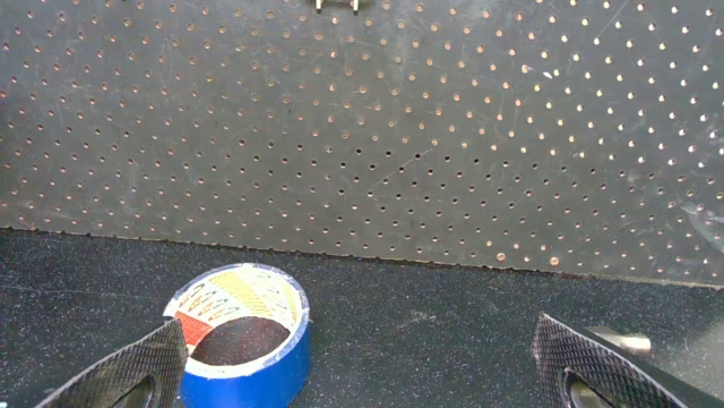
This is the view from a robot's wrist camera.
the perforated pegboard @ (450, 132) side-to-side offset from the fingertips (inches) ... right: 2.8
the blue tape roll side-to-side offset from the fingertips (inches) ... left: 2.2
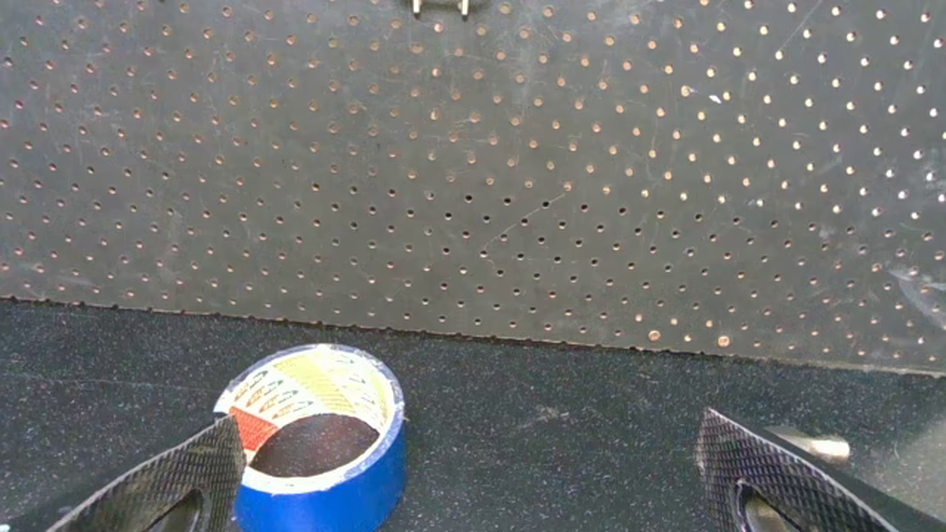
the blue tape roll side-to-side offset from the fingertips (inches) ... left: 2.1
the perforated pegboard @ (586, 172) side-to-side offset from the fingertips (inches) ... right: 2.8
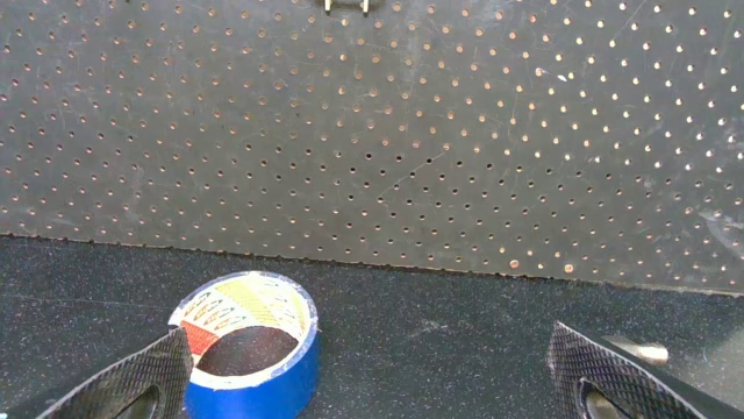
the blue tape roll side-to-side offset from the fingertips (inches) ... left: 2.1
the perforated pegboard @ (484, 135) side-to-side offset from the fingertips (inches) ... right: 3.5
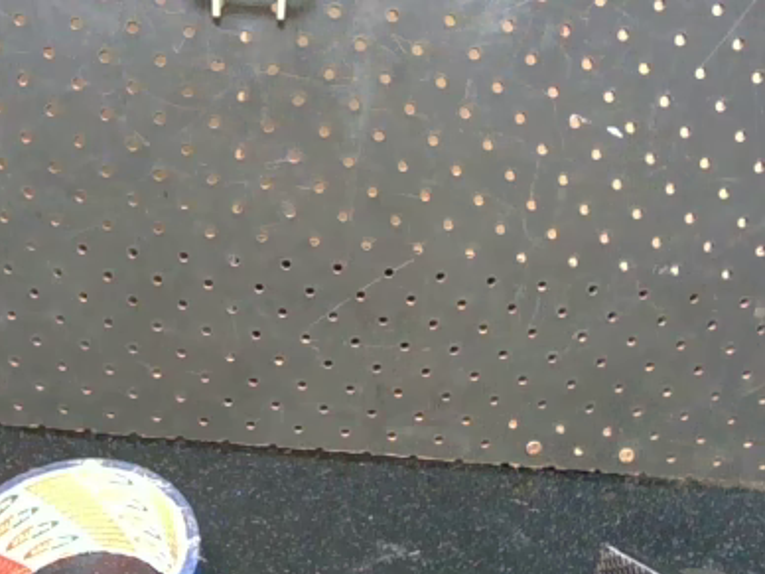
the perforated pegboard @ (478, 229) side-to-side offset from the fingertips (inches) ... right: 3.4
